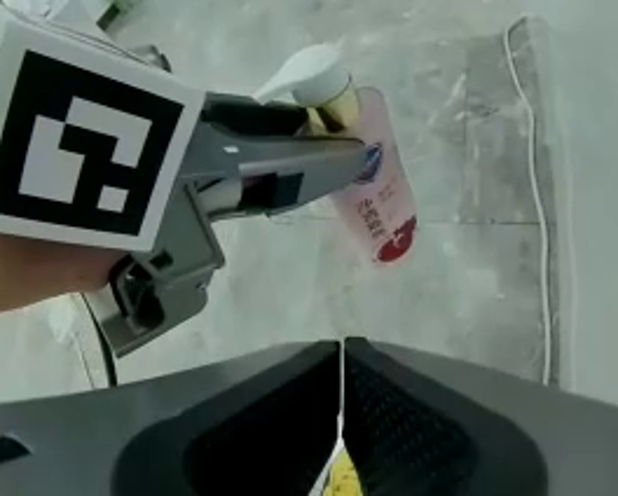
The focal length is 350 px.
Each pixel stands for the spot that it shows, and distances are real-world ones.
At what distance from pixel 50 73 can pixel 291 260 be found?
1.722ft

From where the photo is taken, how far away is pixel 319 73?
172 mm

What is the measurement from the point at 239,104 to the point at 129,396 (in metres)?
0.176

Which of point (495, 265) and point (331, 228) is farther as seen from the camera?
point (331, 228)

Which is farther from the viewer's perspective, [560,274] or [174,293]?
[560,274]

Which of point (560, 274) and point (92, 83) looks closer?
point (92, 83)

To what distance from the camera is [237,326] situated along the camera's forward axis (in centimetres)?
60.9

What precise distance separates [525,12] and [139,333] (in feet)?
2.570

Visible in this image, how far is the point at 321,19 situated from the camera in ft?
2.646

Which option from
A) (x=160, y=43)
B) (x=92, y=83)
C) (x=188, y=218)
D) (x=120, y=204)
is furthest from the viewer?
(x=160, y=43)

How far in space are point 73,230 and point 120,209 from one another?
17mm

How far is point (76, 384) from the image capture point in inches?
29.59

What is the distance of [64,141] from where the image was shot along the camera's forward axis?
9.3cm

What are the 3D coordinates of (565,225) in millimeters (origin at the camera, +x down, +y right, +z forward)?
(-16, 328, 391)

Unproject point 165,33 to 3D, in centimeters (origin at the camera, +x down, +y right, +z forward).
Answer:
(-90.5, -66.0, 132.5)

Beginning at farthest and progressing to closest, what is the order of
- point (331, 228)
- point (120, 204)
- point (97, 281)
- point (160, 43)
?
point (160, 43) > point (331, 228) > point (97, 281) > point (120, 204)

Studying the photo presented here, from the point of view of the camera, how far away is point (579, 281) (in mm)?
358

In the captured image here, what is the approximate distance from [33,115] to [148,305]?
125mm

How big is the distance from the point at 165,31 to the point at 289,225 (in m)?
1.294

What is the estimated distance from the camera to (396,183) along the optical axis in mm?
234

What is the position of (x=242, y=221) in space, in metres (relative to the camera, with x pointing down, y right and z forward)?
(-0.050, -0.129, 0.684)

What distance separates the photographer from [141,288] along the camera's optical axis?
0.599ft

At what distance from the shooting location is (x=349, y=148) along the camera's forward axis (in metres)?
0.183
